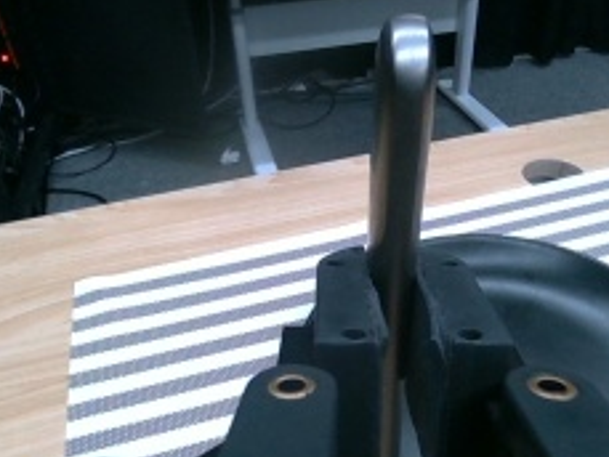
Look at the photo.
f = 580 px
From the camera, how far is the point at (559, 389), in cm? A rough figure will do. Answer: Approx. 7 cm.
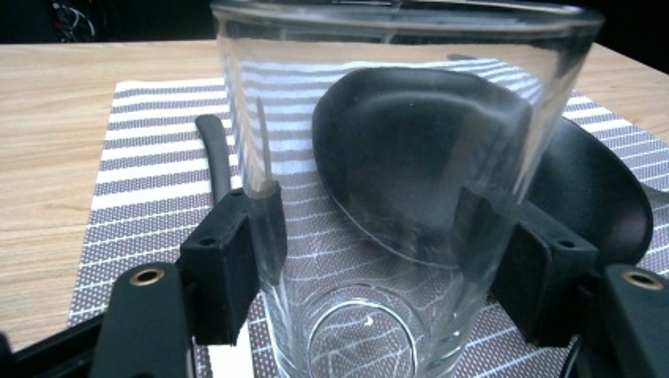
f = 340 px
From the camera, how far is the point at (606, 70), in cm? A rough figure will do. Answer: Approx. 43 cm.
